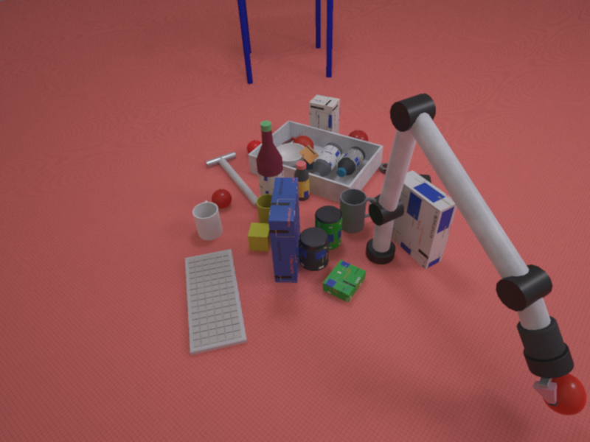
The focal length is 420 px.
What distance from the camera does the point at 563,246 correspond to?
1.17 meters

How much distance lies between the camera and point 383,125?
1.68m

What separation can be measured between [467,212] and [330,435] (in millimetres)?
504

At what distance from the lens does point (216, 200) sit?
131.0 centimetres

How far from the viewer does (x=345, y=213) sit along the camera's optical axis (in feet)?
3.94

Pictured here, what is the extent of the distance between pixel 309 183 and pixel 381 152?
0.29 m

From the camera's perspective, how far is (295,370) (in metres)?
0.93

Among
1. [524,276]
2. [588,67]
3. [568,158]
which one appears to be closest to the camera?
[524,276]

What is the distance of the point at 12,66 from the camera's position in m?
2.29

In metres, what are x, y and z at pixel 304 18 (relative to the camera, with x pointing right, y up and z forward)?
(0.063, 1.285, 2.686)

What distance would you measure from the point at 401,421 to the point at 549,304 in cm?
48.9

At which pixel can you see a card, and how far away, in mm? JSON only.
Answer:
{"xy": [309, 154], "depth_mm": 1436}

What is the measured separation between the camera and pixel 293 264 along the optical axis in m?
1.07

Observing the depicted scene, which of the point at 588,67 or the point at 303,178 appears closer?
the point at 303,178

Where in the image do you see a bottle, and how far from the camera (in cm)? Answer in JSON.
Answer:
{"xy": [327, 160], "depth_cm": 138.1}

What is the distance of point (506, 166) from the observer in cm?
145.1

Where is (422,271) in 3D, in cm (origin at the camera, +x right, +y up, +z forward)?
(33.8, -13.4, 112.5)

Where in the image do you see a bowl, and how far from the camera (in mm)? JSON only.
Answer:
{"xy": [290, 153], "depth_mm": 1490}

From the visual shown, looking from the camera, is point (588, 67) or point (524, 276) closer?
point (524, 276)

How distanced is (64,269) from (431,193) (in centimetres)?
100.8

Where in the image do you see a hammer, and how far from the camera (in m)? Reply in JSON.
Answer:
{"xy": [232, 174], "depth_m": 1.442}
